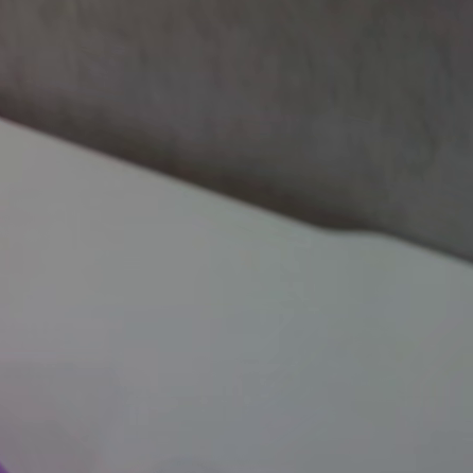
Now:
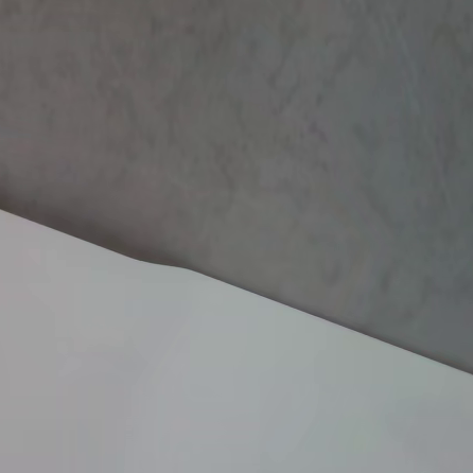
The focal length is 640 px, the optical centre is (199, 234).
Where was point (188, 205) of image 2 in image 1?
[378, 166]
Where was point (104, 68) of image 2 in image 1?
[277, 18]
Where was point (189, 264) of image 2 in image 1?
[378, 225]
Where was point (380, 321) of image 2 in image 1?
out of view
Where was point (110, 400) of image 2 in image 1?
[332, 451]
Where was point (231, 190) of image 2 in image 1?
[432, 149]
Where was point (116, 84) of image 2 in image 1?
[291, 36]
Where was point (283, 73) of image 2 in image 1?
out of view
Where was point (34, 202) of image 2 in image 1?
[205, 163]
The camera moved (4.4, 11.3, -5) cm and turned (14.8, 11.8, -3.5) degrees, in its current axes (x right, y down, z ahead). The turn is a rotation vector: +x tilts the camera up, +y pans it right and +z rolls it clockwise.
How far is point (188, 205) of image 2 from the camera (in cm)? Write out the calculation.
In image 1: (378, 166)
Lens distortion: small
Corrected for the turn = (378, 166) rotated by (-14.8, -11.8, 3.5) degrees = (241, 339)
Disparity in y = 339 − 205 = 134 px
Pixels from centre = 339 − 234 = 105 px
Depth = (focal length × move down − pixels from centre × move ahead) ÷ disparity = (640 × 11.3 − 105 × (-5)) ÷ 134 = (7232 − (-525)) ÷ 134 = 7757 ÷ 134 = 57.9 cm
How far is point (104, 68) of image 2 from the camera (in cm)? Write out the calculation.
In image 1: (277, 18)
Lens distortion: small
Corrected for the turn = (277, 18) rotated by (-14.8, -11.8, 3.5) degrees = (151, 193)
Disparity in y = 193 − 68 = 125 px
Pixels from centre = 193 − 234 = -41 px
Depth = (focal length × move down − pixels from centre × move ahead) ÷ disparity = (640 × 11.3 − (-41) × (-5)) ÷ 125 = (7232 − 205) ÷ 125 = 7027 ÷ 125 = 56.2 cm
